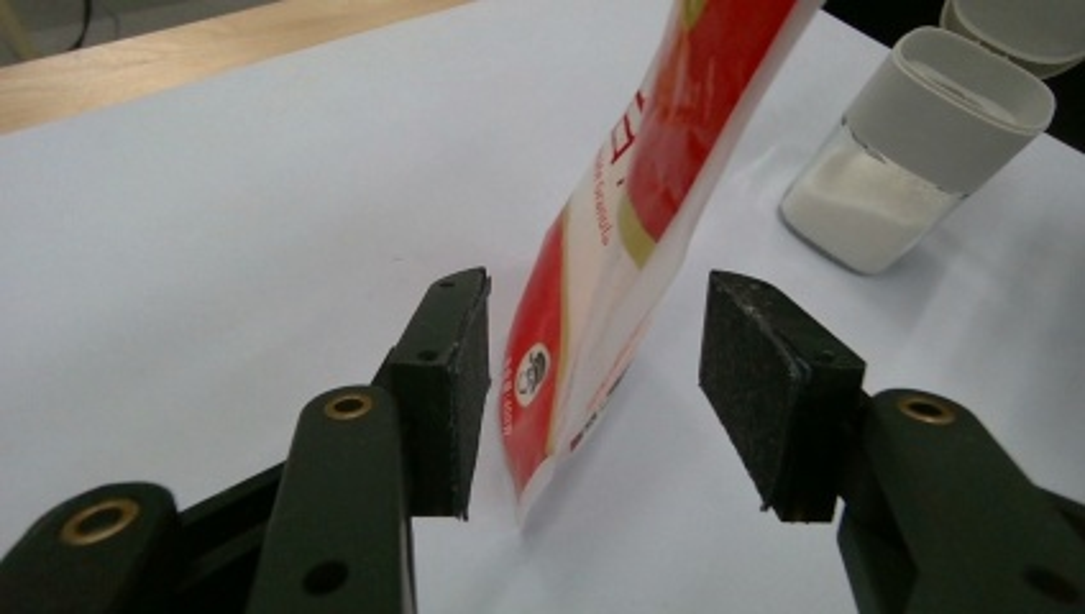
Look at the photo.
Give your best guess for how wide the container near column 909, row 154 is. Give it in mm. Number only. 69
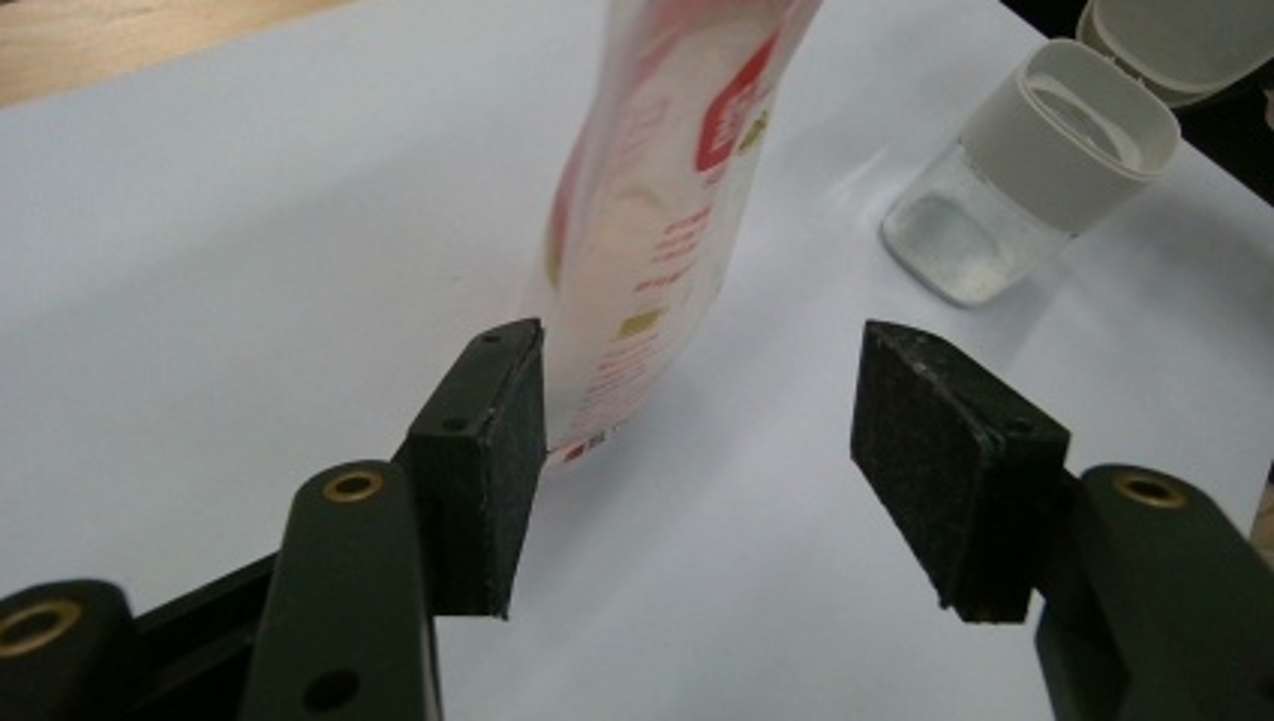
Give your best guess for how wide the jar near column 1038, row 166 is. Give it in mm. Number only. 69
